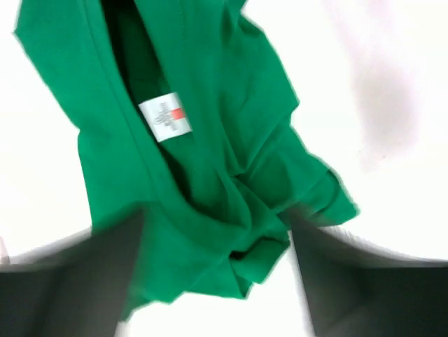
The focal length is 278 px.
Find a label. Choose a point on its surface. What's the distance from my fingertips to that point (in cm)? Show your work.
Where the fingertips would meet: pixel (215, 206), depth: about 14.9 cm
Label: pixel (164, 116), depth: about 19.4 cm
Forward = object depth - fingertip depth = 19.4 - 14.9 = 4.5 cm
Right of the fingertips: about -3.7 cm
Down from the fingertips: about -5.7 cm
Total distance = sqrt(forward^2 + right^2 + down^2) = sqrt(4.5^2 + (-3.7)^2 + (-5.7)^2) = 8.2 cm
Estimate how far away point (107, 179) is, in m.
0.255
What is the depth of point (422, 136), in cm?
24.1
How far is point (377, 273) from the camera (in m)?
0.060
